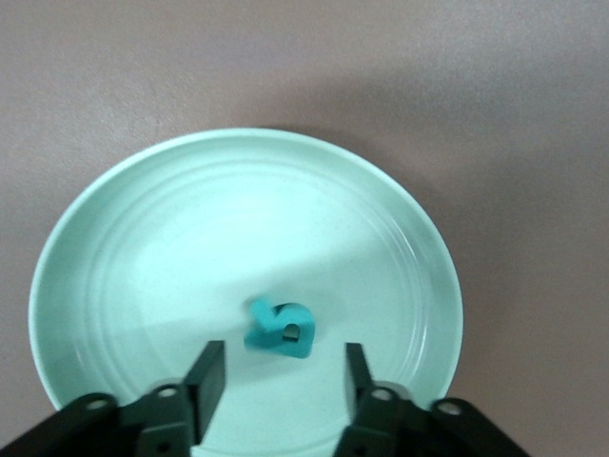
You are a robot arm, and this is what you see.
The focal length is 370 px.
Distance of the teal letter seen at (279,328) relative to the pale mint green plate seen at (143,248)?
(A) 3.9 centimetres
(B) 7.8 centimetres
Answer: B
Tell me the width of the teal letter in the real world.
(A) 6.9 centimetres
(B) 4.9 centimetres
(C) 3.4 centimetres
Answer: C
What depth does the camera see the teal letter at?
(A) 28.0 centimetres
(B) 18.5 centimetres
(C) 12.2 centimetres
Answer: B
